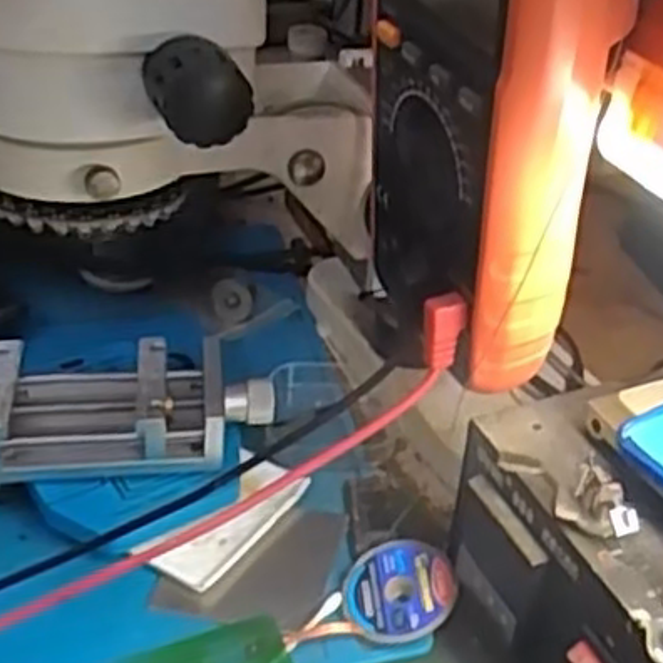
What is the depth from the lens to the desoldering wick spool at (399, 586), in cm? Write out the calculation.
Edges: (341, 592), (457, 592)
Real size across the line of sight ≈ 4.7 cm
Apparent size = 457 − 341 = 116 px
Focal length ≈ 1030 px
Depth = focal length × real size ÷ apparent size = 1030 × 4.7 ÷ 116 = 41.7 cm
